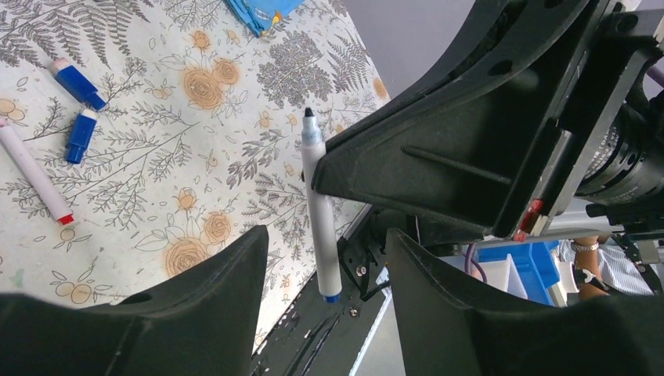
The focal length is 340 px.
Q: Along the gripper's pointing direction, would the blue pen at 70,77 lie beyond a 6.2 centimetres advance? (Y/N)
A: Y
Q: Along the gripper's pointing direction, would the red cap at 67,218 lie beyond a 10 centimetres advance? (Y/N)
A: N
Q: I'm aiming for the red cap at 67,218: left or right from here?
A: Left
Q: How far away from the fingertips is the white pen at 321,215?
A: 2.1 centimetres
Q: sideways offset the blue pen at 70,77 vs gripper
A: 19.2 centimetres to the left
